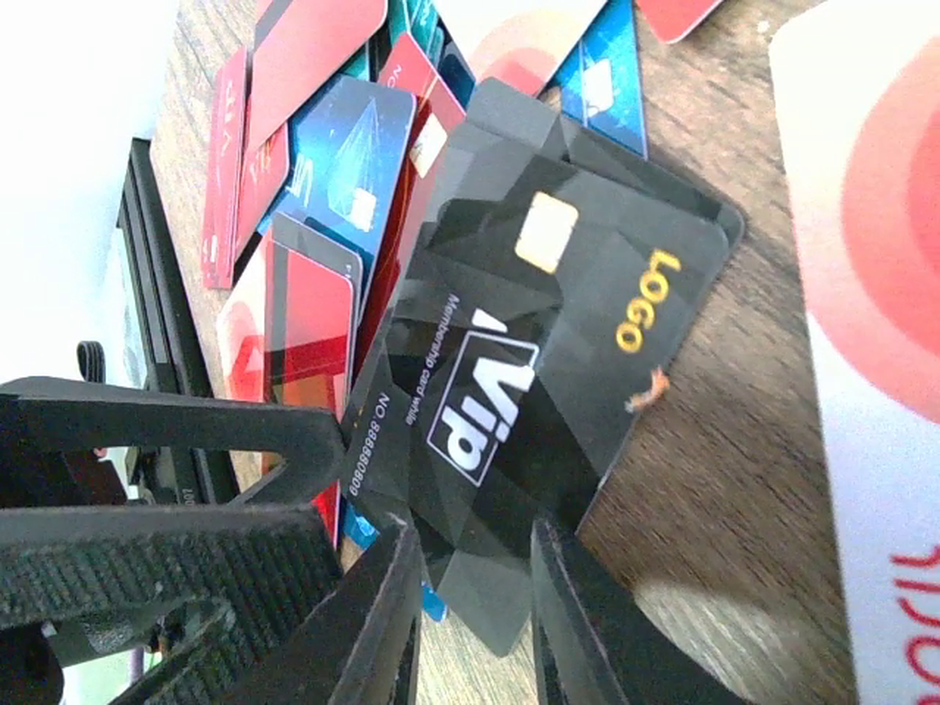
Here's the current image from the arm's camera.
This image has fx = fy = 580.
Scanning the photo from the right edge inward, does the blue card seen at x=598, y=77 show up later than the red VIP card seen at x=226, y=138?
no
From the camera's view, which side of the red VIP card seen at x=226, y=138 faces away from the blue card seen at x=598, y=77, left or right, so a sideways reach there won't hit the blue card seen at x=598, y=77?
left
